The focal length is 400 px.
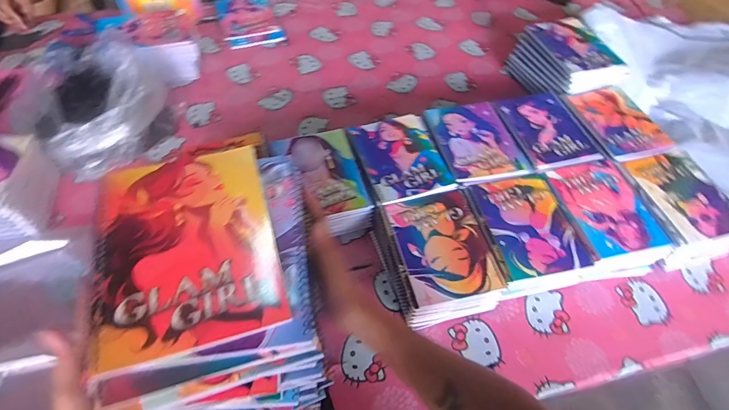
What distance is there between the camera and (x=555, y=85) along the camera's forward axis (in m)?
0.94

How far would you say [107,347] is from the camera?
295 millimetres

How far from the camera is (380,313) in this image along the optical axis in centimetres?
43.0

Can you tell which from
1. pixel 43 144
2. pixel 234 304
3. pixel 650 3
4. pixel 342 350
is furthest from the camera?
pixel 650 3

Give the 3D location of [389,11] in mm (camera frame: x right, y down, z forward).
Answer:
(79, -603, 1237)

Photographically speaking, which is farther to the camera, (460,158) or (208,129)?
(208,129)

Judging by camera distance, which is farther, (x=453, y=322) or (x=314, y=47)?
(x=314, y=47)

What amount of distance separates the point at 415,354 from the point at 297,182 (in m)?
0.23

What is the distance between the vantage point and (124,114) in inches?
31.36

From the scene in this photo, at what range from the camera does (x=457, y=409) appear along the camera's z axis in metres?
0.42

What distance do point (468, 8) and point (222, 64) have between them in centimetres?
77.1

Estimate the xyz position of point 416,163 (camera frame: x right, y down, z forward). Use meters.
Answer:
(0.100, -0.080, 0.763)

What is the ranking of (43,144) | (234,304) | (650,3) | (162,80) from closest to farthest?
(234,304) → (43,144) → (162,80) → (650,3)

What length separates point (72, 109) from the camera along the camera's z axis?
0.78 m

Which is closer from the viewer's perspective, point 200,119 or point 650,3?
point 200,119

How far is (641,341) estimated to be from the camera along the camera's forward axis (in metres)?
0.67

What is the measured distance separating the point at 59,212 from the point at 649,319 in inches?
43.67

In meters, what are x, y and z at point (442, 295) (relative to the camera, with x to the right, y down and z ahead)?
(0.121, 0.140, 0.616)

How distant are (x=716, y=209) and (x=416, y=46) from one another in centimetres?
78.2

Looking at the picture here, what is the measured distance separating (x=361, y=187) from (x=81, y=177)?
58.0 centimetres

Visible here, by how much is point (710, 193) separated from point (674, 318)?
0.873 ft

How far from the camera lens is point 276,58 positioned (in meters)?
1.05

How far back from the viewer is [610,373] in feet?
2.08
